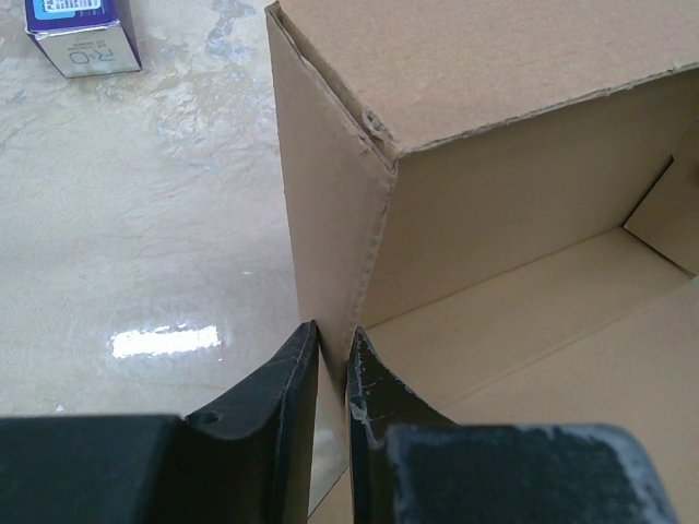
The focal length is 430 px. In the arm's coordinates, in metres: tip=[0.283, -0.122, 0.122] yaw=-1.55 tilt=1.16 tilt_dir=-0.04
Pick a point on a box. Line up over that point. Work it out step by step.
Box: pixel (85, 37)
Going straight down, the gripper lands at: (332, 335)
Offset right in the image ≈ -0.142 m
Offset up in the image ≈ 0.183 m
Image right, in the arm's axes = (cos(yaw), sin(yaw)) = (cos(-1.55), sin(-1.55)) = (0.021, -1.000)
Image up, in the arm's axes = (-sin(yaw), cos(yaw)) = (1.000, 0.021)
Move = offset right · image right + offset up · image up = -0.142 · (0.021, -1.000) + 0.183 · (1.000, 0.021) = (0.180, 0.146) m
New position = tip + move = (0.283, -0.122) + (0.180, 0.146) = (0.463, 0.024) m
Distance to move = √(0.180² + 0.146²) = 0.232 m
Lined up before the move (within 0.02 m)? 0.232 ≥ 0.02, so no
